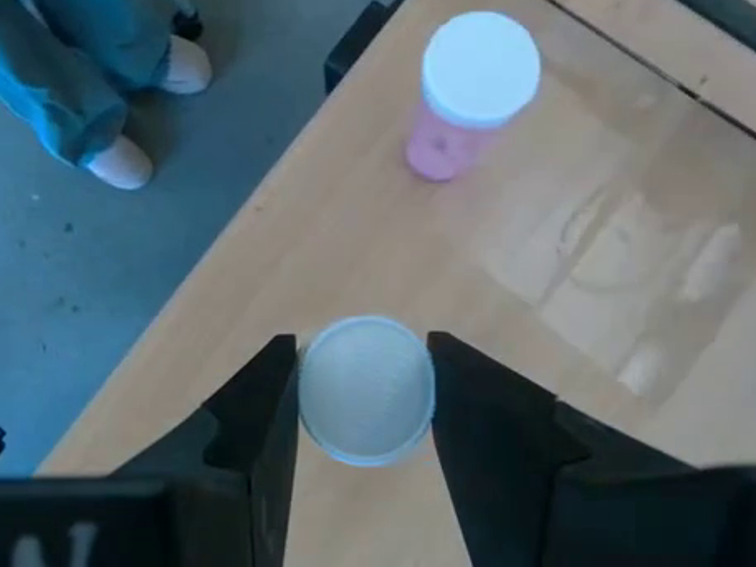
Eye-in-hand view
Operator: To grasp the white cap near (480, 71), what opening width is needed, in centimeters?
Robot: 2.6 cm
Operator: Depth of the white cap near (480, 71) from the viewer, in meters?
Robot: 0.116 m
